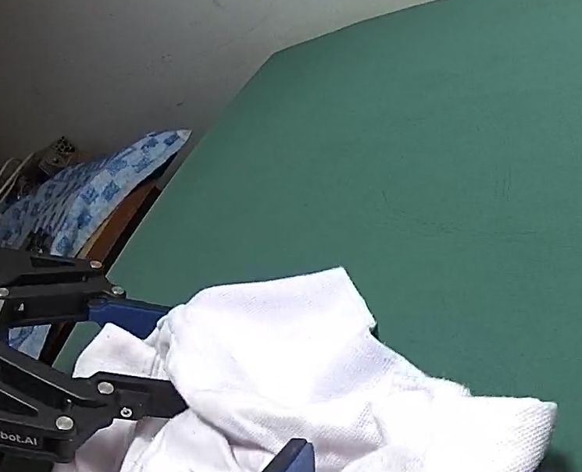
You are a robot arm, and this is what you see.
distance the point at (x=272, y=264) to the point at (x=186, y=179) (centimetres) = 20
camera distance the point at (x=272, y=264) minus the point at (x=450, y=364) (centimetres) = 12
range to the point at (x=380, y=335) (centimetres) = 22
nearer to lens (the point at (x=93, y=49) / the point at (x=568, y=26)) = point at (x=568, y=26)
the point at (x=380, y=335) to the point at (x=93, y=49) straight line (centimetres) = 68
nearer the camera, the point at (x=94, y=297) or the point at (x=186, y=179) = point at (x=94, y=297)
